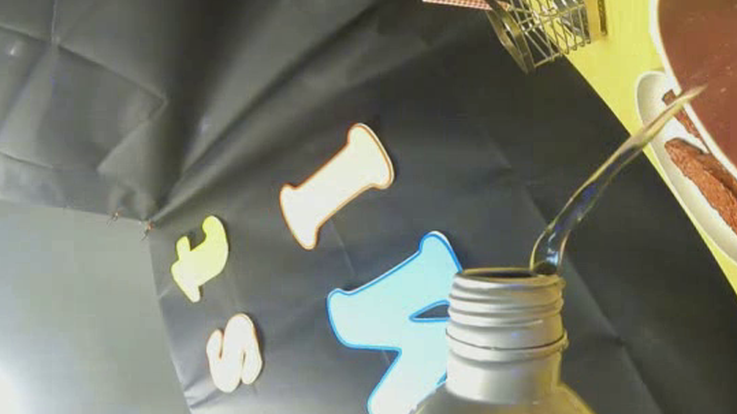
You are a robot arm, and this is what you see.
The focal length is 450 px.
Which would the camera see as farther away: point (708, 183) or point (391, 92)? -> Point (391, 92).
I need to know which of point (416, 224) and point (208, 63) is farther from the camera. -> Point (208, 63).
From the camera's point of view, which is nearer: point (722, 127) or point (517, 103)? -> Point (722, 127).
